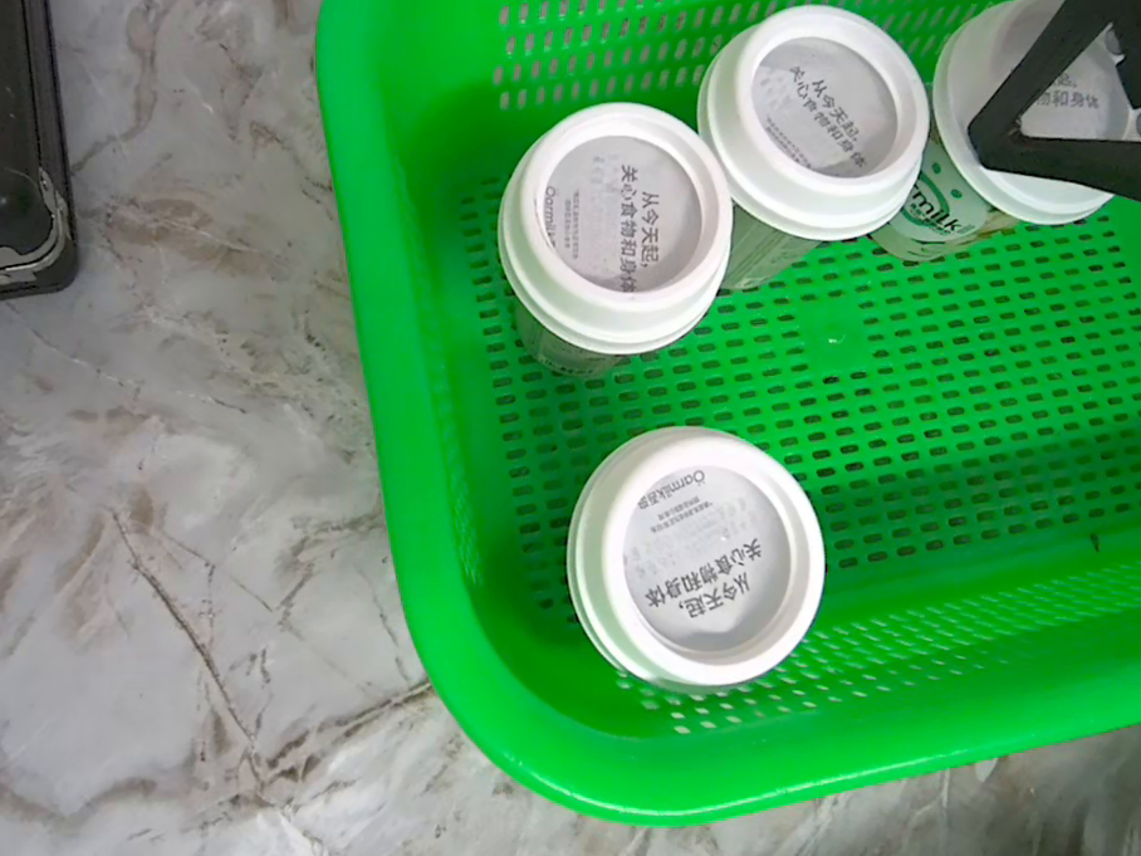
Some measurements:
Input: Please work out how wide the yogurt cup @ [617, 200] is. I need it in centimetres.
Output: 6.9 centimetres, roughly.
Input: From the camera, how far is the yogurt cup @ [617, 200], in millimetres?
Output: Maybe 251 millimetres.
